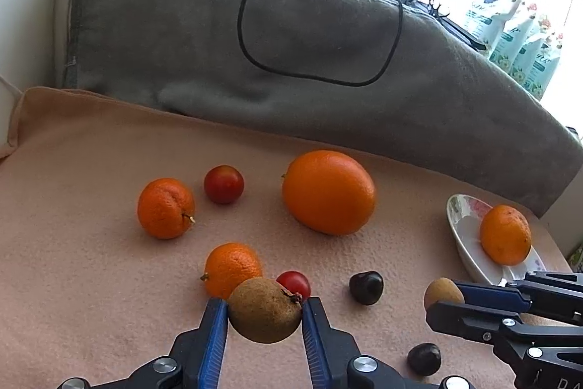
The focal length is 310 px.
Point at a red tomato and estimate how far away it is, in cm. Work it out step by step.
Position in the image: (221, 181)
Edge pixels: (204, 184), (243, 184)
Span in the image = 243 - 204 = 39 px
True span ≈ 3.1 cm
Distance from the camera = focal length · true span / span in the image = 310 · 3.1 / 39 = 24.6 cm
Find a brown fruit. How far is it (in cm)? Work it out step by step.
Position in the image: (264, 311)
Edge pixels: (232, 292), (295, 330)
Span in the image = √((295 - 232)² + (330 - 292)²) = 74 px
True span ≈ 2.8 cm
Distance from the camera = focal length · true span / span in the image = 310 · 2.8 / 74 = 11.7 cm
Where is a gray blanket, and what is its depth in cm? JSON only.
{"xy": [154, 10], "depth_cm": 23.1}
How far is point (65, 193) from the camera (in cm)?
20.4
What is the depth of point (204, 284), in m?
0.175
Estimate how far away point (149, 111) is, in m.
0.285
